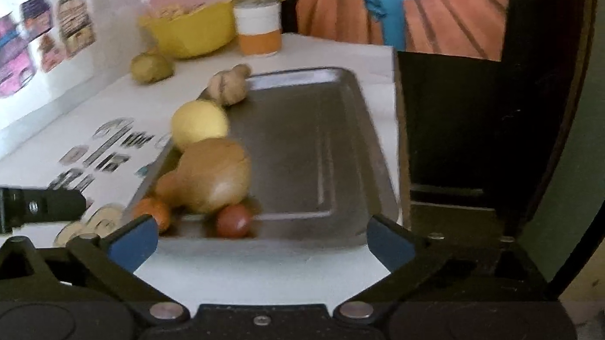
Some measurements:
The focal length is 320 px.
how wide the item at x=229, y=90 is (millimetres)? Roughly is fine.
Approximately 56 millimeters.
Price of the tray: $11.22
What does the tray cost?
The tray costs $11.22.
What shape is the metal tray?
Rectangular with rounded corners
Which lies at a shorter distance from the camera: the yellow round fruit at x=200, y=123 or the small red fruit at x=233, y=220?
The small red fruit is closer.
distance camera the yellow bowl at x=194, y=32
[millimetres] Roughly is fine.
Somewhere near 549 millimeters.
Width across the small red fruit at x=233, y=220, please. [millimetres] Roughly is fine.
25 millimeters wide.
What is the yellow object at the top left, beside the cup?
A yellow bowl
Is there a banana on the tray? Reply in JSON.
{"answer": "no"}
